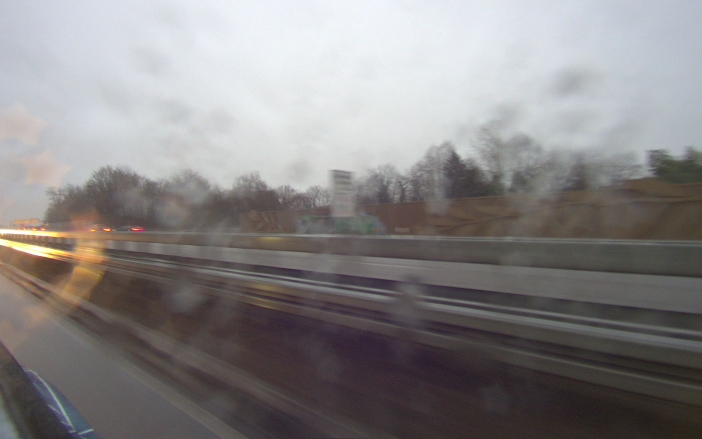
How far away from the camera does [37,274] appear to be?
1089 cm

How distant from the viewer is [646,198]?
19035 mm

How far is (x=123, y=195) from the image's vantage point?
77.2 metres

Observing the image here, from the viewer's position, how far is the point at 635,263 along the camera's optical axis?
2.20 metres

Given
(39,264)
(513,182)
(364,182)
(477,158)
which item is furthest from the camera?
(477,158)

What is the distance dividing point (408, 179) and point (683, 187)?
33.4m

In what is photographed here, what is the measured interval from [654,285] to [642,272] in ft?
0.33

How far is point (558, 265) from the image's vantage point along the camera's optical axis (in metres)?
2.46

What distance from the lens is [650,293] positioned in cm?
226

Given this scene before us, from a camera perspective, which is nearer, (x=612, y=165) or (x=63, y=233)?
(x=63, y=233)

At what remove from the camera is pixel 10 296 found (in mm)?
7880

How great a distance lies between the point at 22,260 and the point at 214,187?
6420 centimetres

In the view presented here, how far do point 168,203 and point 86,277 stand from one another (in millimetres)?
69759

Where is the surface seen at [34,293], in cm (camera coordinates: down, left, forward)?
(161, 682, 799)

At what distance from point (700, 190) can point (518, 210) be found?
8.73 meters

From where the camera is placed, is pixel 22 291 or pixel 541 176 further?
pixel 541 176

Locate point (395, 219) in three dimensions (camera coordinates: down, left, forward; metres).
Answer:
(0.10, -4.45, 32.48)

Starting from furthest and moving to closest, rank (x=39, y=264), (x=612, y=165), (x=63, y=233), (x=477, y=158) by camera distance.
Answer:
(x=477, y=158), (x=612, y=165), (x=39, y=264), (x=63, y=233)

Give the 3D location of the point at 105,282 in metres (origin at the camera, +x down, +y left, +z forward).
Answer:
(1.52, 5.87, 8.91)

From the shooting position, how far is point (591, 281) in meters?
2.32

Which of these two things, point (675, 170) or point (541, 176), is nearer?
point (675, 170)

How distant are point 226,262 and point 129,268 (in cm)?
557

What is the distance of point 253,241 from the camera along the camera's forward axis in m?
32.5
